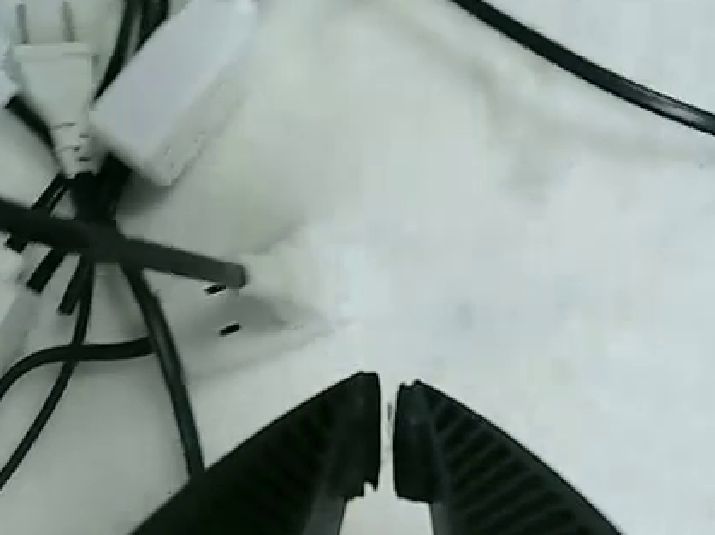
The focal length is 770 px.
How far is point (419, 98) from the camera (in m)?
0.224
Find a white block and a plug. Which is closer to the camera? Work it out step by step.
White block: at (180, 84), depth ≈ 20.2 cm
Plug: at (50, 72), depth ≈ 22.6 cm
Comparison: 20.2 < 22.6
Closer to the camera: white block
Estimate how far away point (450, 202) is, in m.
0.222
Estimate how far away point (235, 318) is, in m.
0.228
